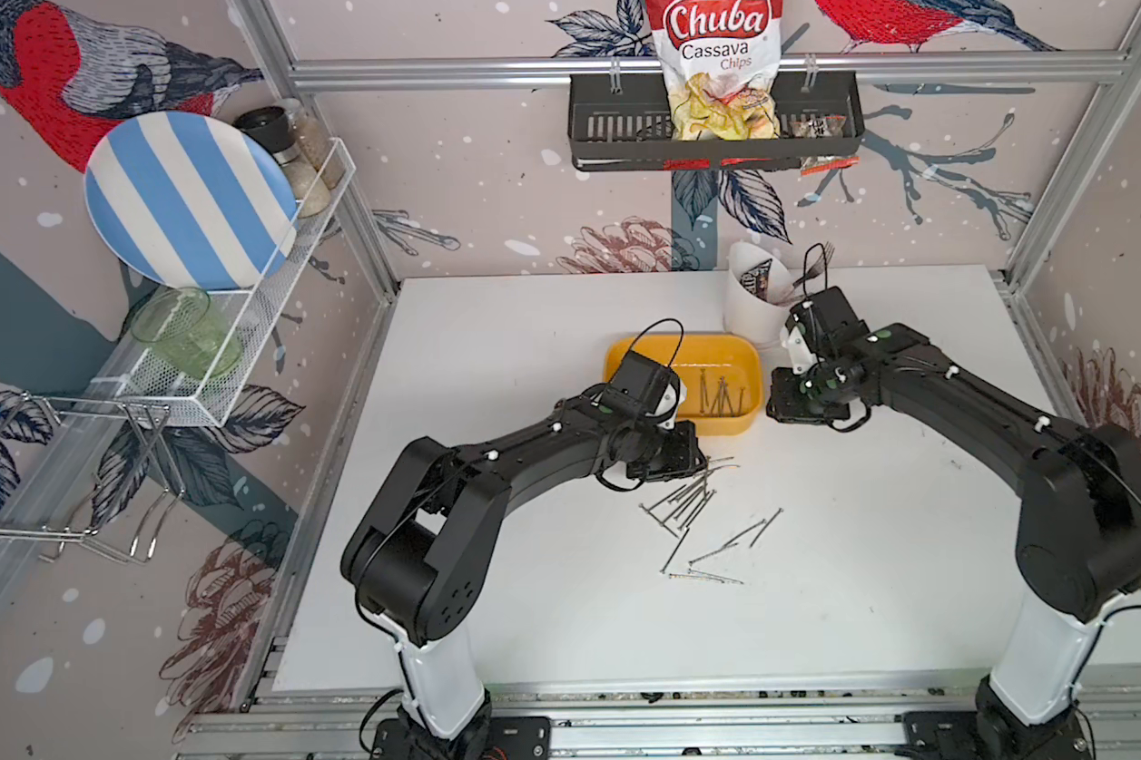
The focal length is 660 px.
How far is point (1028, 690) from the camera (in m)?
0.62
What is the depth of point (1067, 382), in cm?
113.3
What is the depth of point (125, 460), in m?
0.70
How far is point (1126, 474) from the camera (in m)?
0.50
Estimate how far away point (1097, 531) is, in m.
0.49
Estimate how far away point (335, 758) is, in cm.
76.2
